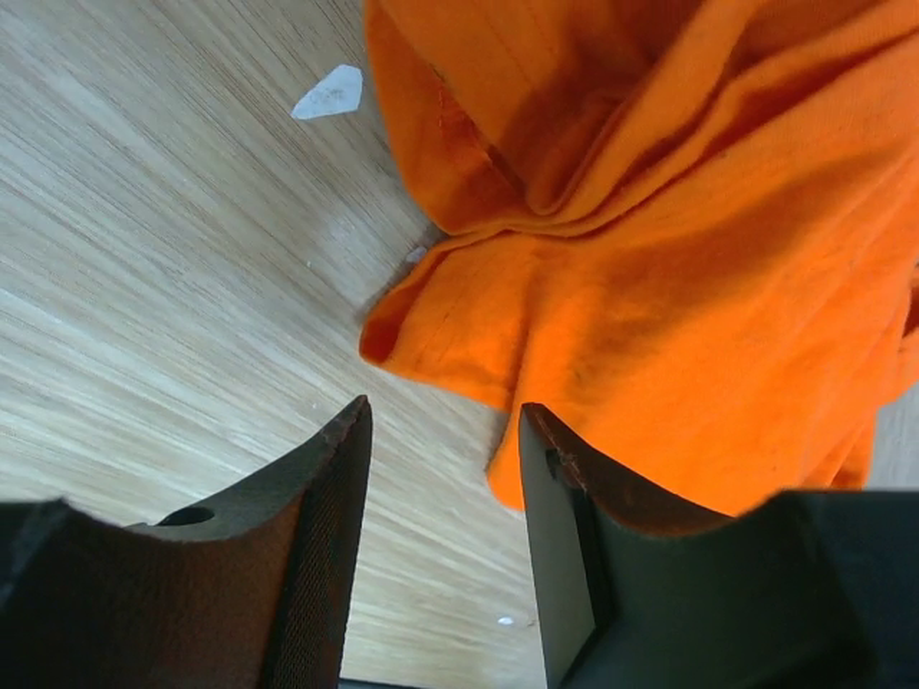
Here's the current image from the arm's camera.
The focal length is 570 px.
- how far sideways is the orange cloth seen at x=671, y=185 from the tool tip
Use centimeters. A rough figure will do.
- Close to 5 centimeters right.
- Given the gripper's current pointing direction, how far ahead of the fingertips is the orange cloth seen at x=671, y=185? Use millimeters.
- Looks like 29 millimeters.
